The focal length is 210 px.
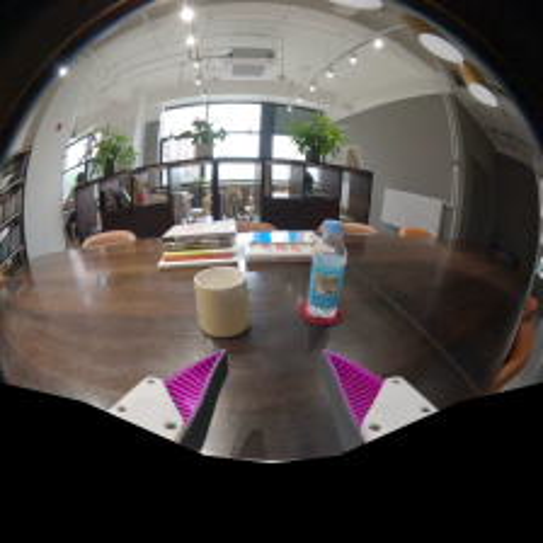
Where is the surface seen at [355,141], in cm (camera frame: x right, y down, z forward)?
(211.9, -330.0, 437.8)

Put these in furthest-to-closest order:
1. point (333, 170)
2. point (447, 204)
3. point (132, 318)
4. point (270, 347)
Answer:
point (447, 204), point (333, 170), point (132, 318), point (270, 347)

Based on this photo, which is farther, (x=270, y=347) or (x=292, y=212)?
(x=292, y=212)

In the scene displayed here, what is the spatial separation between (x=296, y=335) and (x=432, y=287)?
18.39 inches

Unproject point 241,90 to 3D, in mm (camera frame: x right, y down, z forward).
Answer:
(-849, -4918, 4128)

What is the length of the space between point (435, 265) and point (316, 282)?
26.05 inches

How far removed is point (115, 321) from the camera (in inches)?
12.83

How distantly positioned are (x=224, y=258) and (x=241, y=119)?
20.129 ft

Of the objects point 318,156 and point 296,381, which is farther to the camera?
point 318,156

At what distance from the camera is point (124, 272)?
530 mm

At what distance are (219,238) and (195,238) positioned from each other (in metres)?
0.07

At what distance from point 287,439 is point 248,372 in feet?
0.37

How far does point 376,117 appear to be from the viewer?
3.31 meters

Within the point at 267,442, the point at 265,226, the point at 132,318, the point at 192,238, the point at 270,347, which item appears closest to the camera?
the point at 267,442

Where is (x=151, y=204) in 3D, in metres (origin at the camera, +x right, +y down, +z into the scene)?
(-0.995, -0.544, 1.482)

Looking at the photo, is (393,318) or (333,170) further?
(333,170)

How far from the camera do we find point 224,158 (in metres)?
1.52

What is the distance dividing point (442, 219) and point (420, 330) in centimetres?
317.6

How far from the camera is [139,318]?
0.35 metres

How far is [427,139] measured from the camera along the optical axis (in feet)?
7.23

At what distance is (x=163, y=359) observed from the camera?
0.26 m

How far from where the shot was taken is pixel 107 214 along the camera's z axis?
55.27 inches

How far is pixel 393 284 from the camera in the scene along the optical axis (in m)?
0.51
